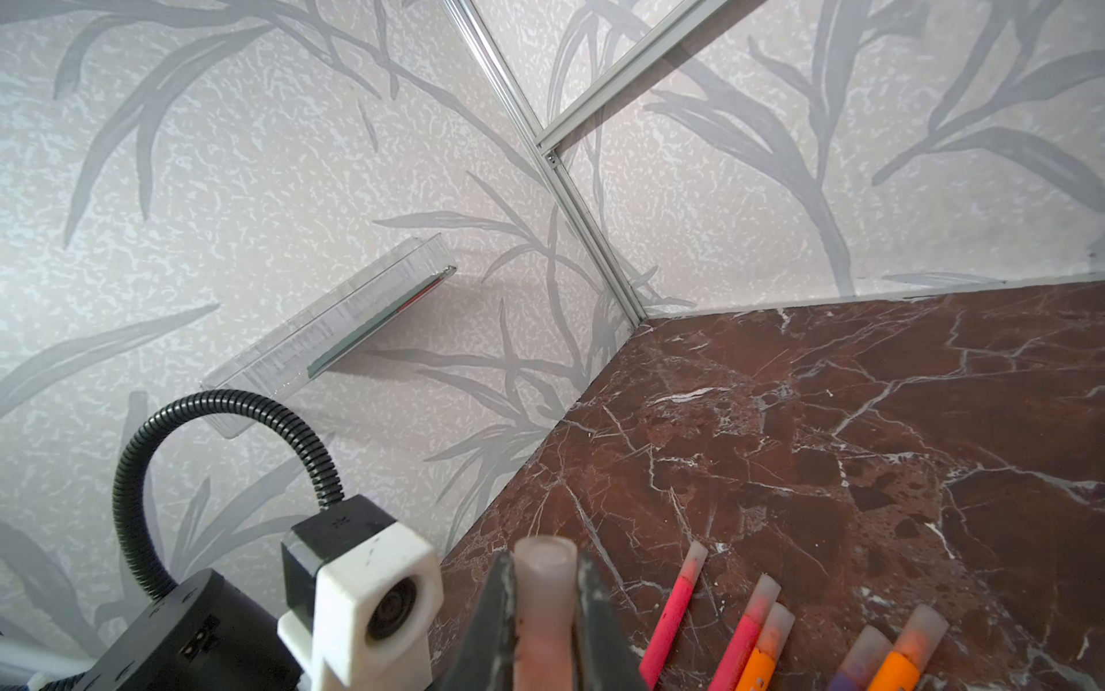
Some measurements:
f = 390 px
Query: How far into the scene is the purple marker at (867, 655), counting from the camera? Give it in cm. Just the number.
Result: 24.9
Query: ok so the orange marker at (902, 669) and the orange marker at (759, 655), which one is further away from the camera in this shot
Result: orange marker at (759, 655)
